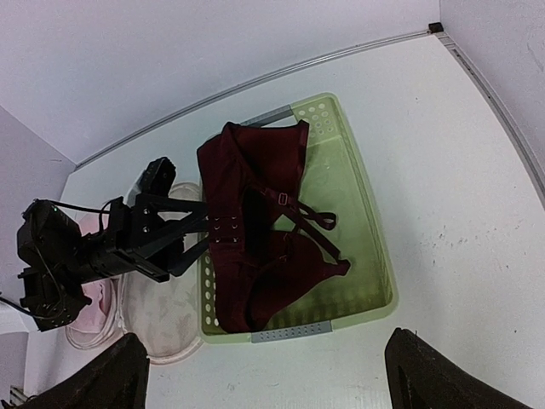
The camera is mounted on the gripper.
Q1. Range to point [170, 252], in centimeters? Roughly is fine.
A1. Its depth is about 31 cm.

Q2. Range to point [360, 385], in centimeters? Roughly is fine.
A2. Its depth is about 27 cm.

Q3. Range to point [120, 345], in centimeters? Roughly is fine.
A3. Its depth is about 8 cm.

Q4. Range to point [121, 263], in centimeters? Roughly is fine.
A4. Its depth is about 28 cm.

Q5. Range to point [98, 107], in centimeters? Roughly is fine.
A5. Its depth is about 67 cm.

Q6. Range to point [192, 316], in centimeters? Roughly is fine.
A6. Its depth is about 40 cm.

